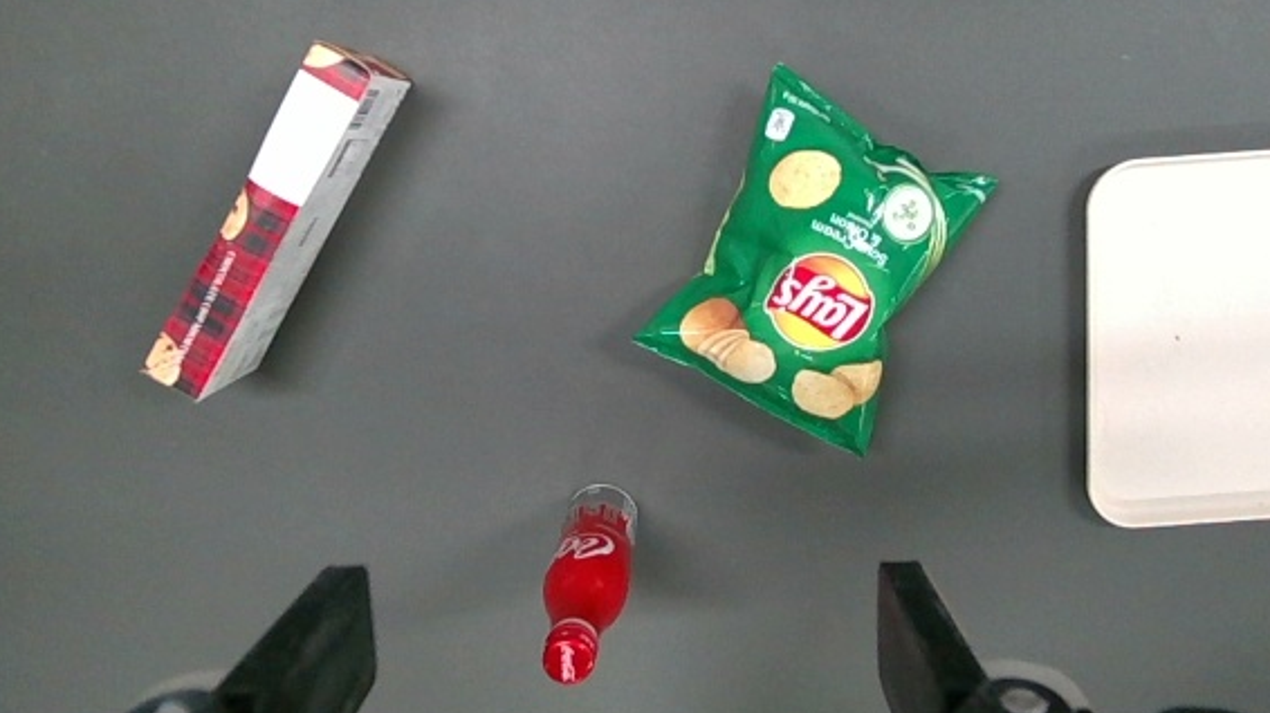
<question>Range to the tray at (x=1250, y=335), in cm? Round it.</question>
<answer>The tray at (x=1250, y=335) sits about 59 centimeters away.</answer>
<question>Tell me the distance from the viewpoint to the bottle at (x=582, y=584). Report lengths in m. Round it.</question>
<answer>It's about 0.47 meters away.</answer>
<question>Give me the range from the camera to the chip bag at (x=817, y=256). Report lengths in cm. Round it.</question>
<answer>Roughly 51 centimeters.</answer>
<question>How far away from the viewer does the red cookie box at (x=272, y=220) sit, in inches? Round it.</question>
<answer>20 inches, roughly.</answer>
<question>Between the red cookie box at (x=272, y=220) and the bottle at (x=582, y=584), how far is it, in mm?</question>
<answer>It comes to 277 millimeters.</answer>
